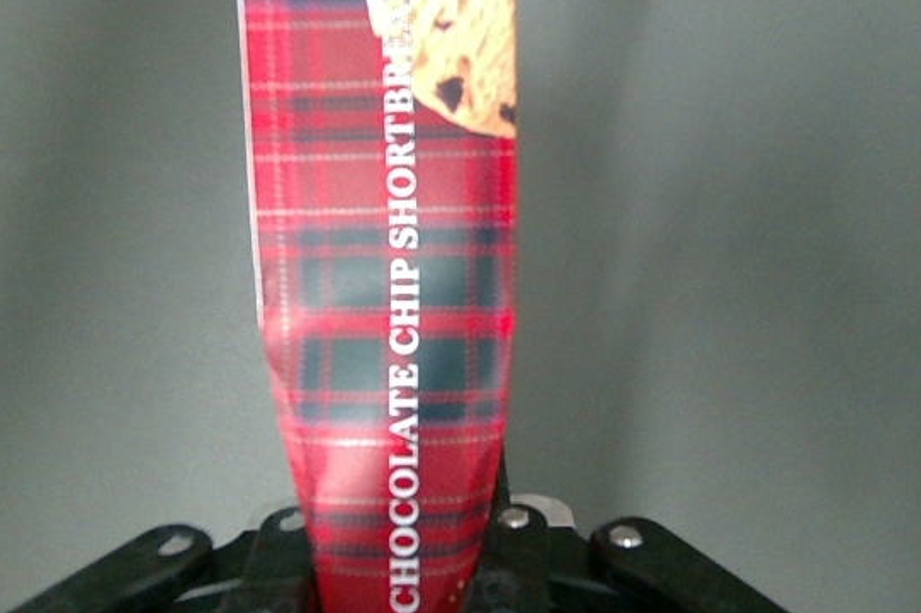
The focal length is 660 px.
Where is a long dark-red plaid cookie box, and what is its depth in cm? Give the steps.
Position in the image: (379, 24)
Endpoints: (256, 288), (514, 278)
Size in the image = sqrt((514 - 256)^2 + (288 - 278)^2) = 258 px
Actual size: about 4.2 cm
Distance = focal length * actual size / size in the image = 660 * 4.2 / 258 = 10.7 cm
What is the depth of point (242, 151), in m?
0.290
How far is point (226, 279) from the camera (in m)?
0.294
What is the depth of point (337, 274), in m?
0.104
